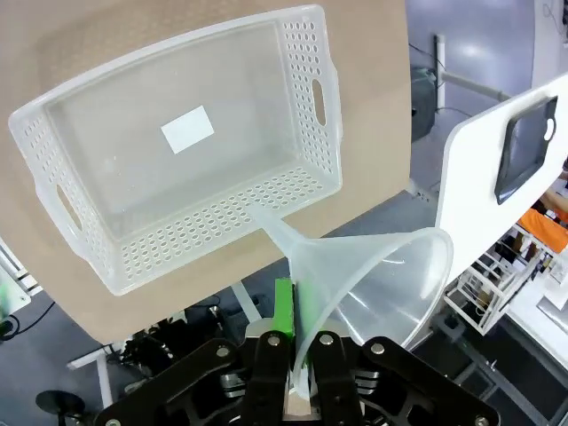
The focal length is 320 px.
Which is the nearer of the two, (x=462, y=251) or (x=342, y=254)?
(x=342, y=254)

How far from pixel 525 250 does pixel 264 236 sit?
379.4 centimetres

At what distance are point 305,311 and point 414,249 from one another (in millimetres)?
62

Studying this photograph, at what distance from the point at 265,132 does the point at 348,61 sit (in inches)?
5.72

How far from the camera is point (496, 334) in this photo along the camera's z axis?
374.9 centimetres

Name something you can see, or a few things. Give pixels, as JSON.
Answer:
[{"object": "clear plastic funnel", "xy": [366, 277]}]

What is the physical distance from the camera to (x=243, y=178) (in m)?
0.40

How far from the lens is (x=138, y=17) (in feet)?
0.80

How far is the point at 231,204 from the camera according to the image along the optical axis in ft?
1.25

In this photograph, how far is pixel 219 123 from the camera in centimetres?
34.6

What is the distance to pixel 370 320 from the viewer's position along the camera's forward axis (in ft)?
0.53

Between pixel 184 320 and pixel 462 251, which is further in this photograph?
pixel 184 320

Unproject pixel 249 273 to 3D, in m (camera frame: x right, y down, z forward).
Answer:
(-0.056, 0.085, 0.488)

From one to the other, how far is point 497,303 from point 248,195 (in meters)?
3.33

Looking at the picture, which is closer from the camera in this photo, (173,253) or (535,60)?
(173,253)

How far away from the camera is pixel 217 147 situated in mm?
360

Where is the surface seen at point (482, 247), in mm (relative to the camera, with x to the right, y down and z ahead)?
(687, 100, 982)

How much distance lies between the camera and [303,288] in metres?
0.13
